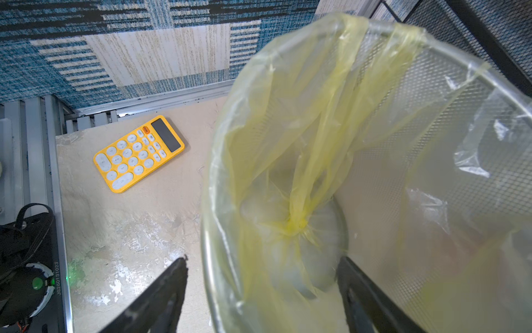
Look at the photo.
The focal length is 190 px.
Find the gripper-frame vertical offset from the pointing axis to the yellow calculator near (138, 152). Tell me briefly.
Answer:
Move 0.048 meters down.
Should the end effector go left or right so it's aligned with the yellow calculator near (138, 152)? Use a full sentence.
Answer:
For alignment with the yellow calculator near (138, 152), the direction of travel is left.
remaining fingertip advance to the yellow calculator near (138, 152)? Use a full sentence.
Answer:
The fingertips would come level with the yellow calculator near (138, 152) after a forward move of 0.255 meters.
